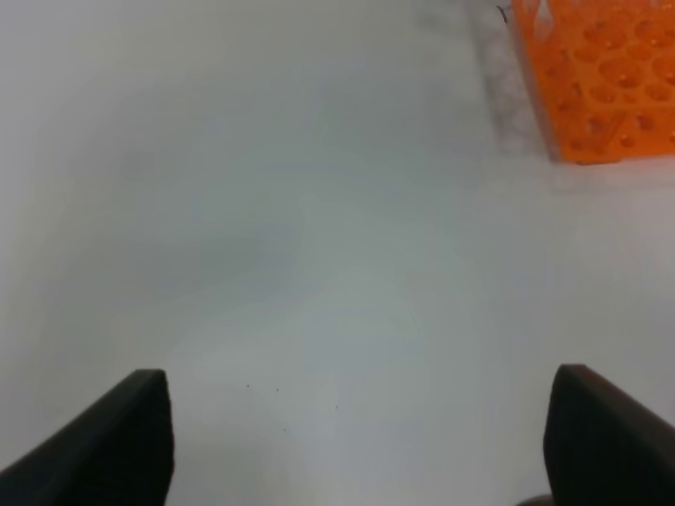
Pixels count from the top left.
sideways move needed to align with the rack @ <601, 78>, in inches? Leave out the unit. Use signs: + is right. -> 6.5
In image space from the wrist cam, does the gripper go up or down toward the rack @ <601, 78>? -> up
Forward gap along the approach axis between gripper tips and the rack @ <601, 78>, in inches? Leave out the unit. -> 12.8
